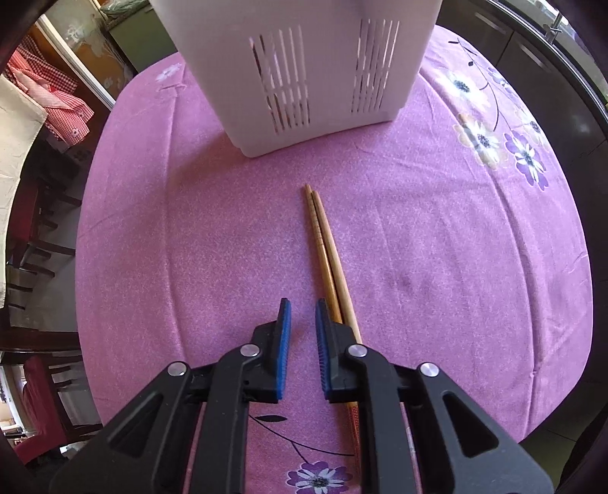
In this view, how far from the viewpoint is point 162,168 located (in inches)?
6.74

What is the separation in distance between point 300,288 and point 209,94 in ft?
0.401

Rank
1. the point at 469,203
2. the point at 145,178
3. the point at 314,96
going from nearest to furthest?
the point at 314,96, the point at 469,203, the point at 145,178

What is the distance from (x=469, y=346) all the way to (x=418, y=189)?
0.385 ft

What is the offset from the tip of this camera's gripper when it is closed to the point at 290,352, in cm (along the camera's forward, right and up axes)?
(0.1, -0.7, -2.7)

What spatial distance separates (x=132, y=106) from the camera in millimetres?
208

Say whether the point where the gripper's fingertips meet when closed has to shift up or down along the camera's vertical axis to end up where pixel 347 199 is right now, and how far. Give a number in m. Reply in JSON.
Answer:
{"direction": "up", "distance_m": 0.067}

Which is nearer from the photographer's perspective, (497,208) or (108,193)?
(497,208)

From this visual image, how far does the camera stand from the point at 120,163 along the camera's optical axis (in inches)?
7.16

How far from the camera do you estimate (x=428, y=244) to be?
13.8 centimetres

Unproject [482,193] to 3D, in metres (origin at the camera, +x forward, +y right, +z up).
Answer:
(0.142, 0.143, 0.044)

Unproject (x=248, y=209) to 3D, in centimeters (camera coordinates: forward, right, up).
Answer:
(15.4, -3.6, 2.7)

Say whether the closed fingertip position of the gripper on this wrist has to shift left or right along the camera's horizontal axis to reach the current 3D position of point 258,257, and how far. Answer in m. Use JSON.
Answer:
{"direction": "left", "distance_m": 0.027}

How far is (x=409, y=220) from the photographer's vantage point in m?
0.143

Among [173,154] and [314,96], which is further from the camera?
[173,154]

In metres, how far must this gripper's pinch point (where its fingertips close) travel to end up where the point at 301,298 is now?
0.009

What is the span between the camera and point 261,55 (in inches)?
3.15

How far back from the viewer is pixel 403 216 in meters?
0.144

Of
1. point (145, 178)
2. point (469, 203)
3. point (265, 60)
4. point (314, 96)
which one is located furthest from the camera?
point (145, 178)

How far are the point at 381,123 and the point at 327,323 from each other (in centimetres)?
15.7

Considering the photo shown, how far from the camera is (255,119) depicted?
124 millimetres

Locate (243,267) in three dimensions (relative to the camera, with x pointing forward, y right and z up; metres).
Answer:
(0.146, -0.037, -0.012)

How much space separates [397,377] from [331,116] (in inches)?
6.03

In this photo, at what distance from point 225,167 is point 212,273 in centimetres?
8.0

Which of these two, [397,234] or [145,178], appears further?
[145,178]

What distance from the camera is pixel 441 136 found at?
15.5cm

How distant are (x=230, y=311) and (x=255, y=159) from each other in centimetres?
10.9
